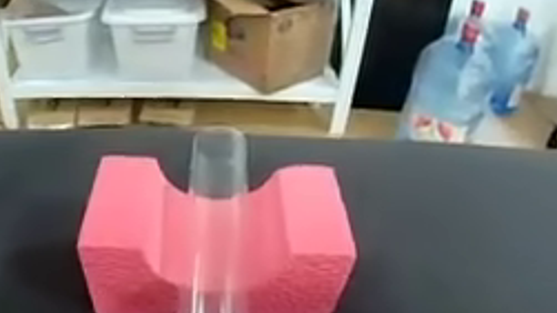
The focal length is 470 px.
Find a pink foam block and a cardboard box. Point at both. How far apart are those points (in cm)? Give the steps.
Pink foam block: at (140, 227), depth ~ 13.6 cm
Cardboard box: at (269, 27), depth ~ 127.7 cm
Gap in the image plane ~ 48.9 cm
Depth gap = 127.7 - 13.6 = 114.1 cm
Total distance = sqrt(gap in the image plane**2 + depth gap**2) = sqrt(48.9**2 + 114.1**2) = 124.1 cm
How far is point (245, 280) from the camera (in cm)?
14.0
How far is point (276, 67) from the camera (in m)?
1.397
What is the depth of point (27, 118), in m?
1.483
